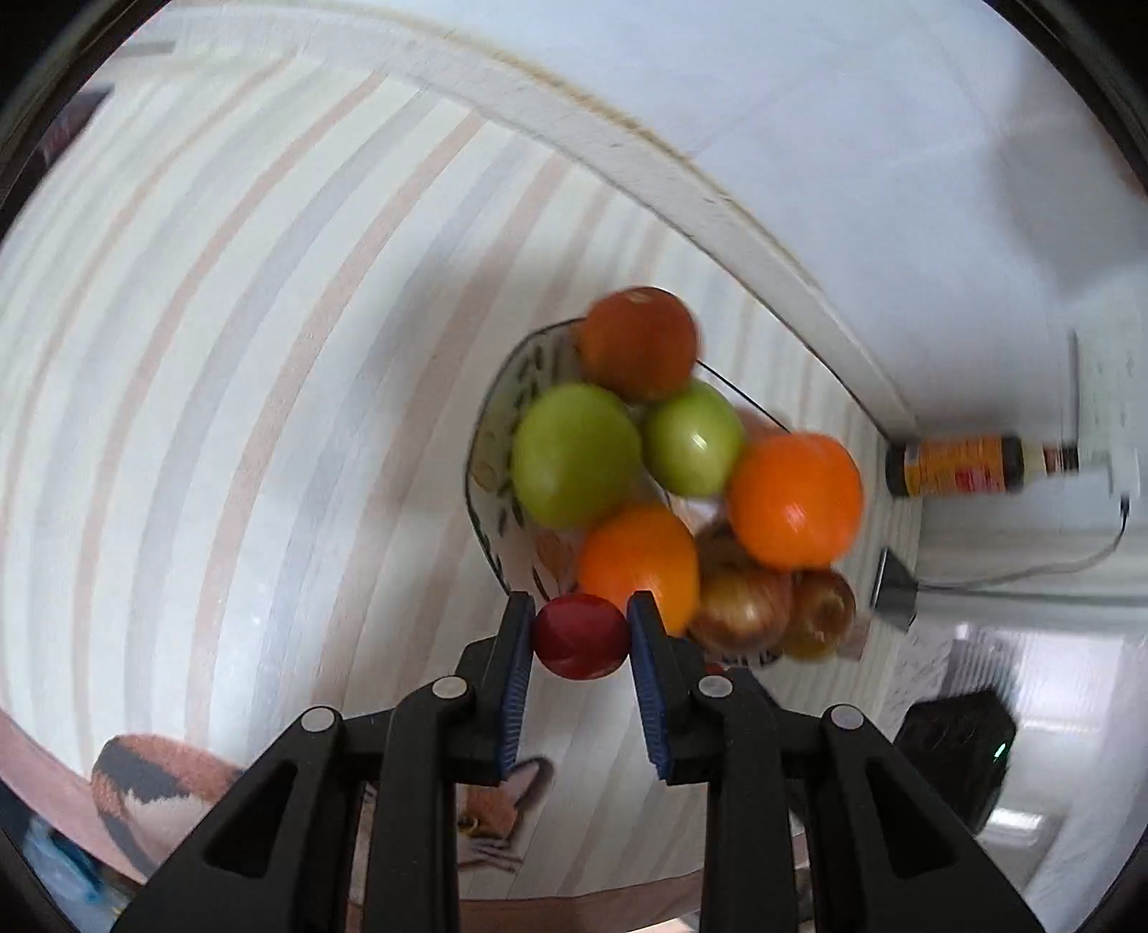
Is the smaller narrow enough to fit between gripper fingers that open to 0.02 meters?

No

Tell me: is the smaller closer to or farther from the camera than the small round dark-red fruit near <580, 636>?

Farther

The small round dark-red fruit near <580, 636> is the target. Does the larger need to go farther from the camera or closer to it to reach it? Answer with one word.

Closer

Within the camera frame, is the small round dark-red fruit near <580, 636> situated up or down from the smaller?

Down

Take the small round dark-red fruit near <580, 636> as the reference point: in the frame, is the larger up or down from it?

Up

